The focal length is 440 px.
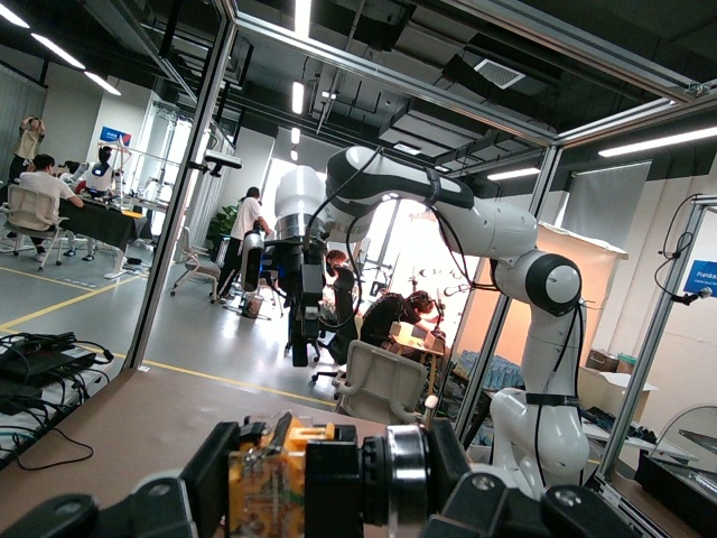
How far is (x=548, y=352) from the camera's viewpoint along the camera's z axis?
86.6 centimetres

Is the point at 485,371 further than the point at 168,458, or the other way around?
the point at 485,371

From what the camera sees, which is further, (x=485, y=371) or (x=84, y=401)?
(x=485, y=371)

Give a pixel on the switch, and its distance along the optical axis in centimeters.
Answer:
(270, 489), 12.8 centimeters

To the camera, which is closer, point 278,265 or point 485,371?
point 278,265

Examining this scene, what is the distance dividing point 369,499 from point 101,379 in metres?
1.422

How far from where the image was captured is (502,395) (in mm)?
957

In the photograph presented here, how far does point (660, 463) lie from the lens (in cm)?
173.4

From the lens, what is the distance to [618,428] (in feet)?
5.785

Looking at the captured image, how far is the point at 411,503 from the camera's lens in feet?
0.418

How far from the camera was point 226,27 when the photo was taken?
1.349 m

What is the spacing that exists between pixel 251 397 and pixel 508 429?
0.908 metres

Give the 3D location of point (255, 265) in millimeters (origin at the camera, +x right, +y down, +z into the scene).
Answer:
(-179, -15, 732)

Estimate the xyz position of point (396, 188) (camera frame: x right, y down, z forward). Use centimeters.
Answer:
(5.6, -14.1, 72.0)

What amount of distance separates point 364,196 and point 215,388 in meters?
1.054

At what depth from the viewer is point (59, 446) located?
93.9cm

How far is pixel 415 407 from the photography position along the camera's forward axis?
2296 mm

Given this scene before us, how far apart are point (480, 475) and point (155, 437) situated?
3.837ft
